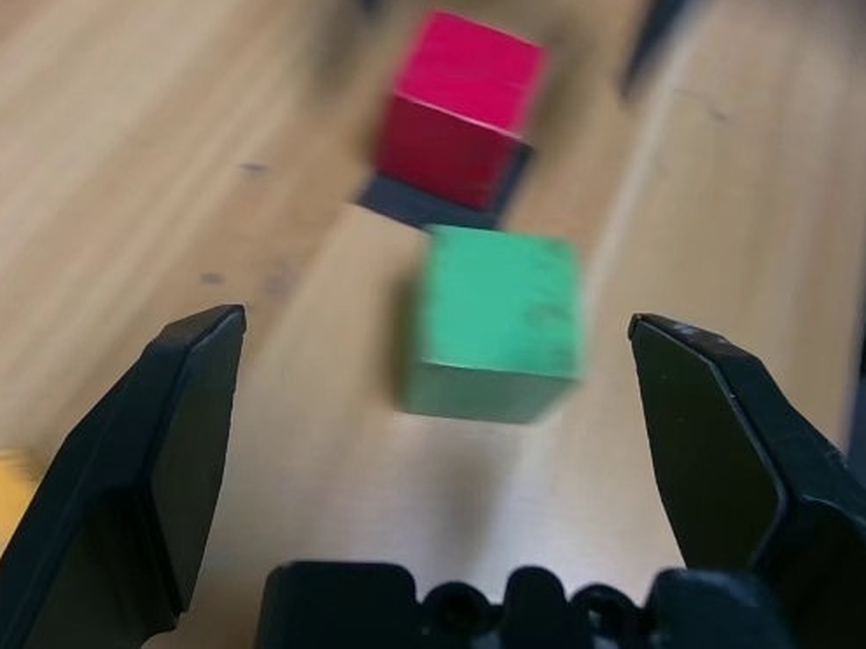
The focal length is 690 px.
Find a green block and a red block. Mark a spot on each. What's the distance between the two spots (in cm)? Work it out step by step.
Green block: pixel (495, 350), depth ≈ 16.6 cm
Red block: pixel (466, 88), depth ≈ 20.1 cm
Gap in the image plane ≈ 7.4 cm
Depth gap = 20.1 − 16.6 = 3.5 cm
Distance = √(gap in the image plane² + depth gap²) = √(7.4² + 3.5²) = 8.2 cm
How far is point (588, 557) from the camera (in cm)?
18.3
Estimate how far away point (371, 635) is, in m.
0.060
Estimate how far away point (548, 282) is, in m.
0.177
